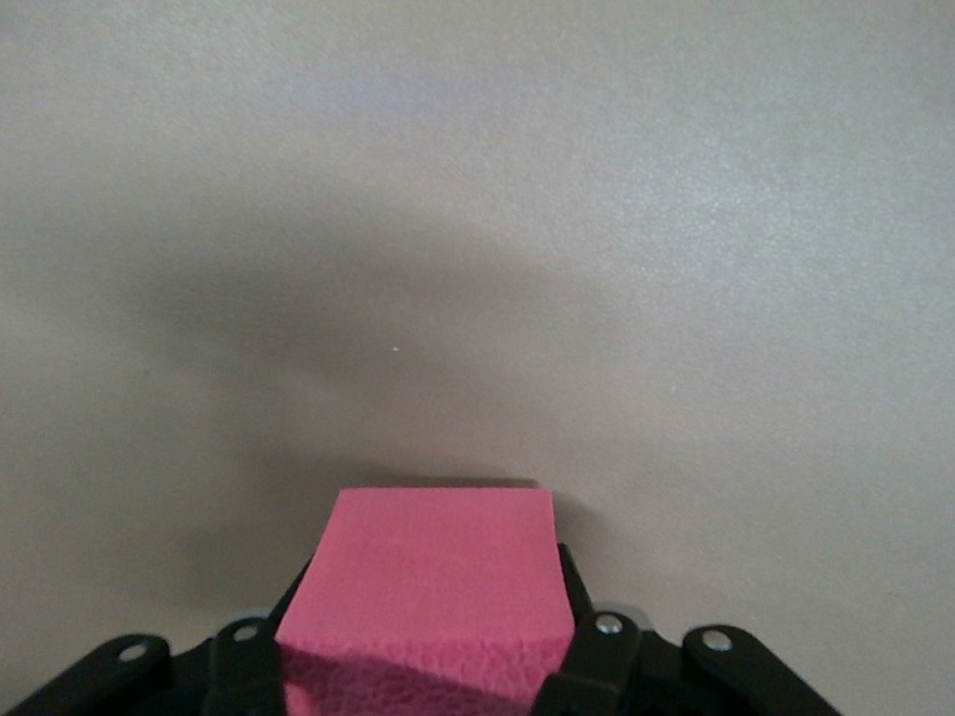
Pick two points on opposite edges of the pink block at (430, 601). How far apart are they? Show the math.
True span ≈ 5.3 cm
Opposite edges: (293, 601), (566, 601)
Apparent span = 566 - 293 = 273 px
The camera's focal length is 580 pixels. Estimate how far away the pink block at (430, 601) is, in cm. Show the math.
Depth = focal length * true span / apparent span = 580 * 5.3 / 273 = 11.3 cm
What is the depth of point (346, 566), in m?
0.12
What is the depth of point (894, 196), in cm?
14.5
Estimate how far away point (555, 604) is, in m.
0.11
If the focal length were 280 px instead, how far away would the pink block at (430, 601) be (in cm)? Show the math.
Depth = focal length * true span / apparent span = 280 * 5.3 / 273 = 5.4 cm
